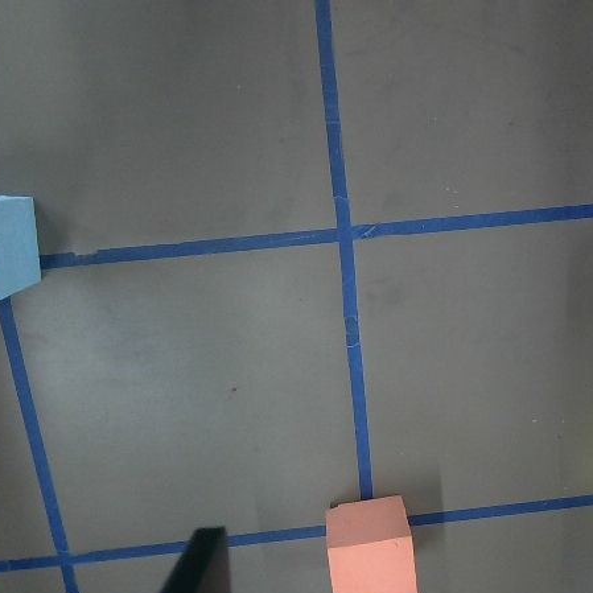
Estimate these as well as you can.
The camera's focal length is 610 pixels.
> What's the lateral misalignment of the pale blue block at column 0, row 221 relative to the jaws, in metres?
Left: 0.24 metres.
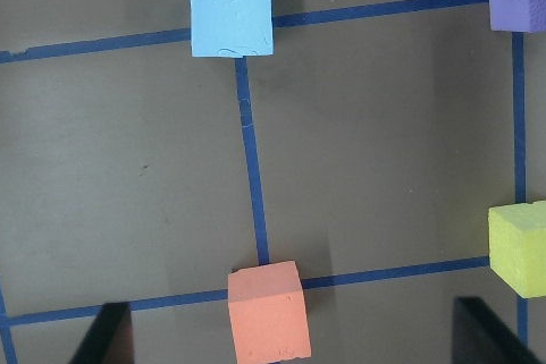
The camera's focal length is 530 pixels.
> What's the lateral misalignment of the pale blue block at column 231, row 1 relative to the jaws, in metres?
Left: 0.03 metres.
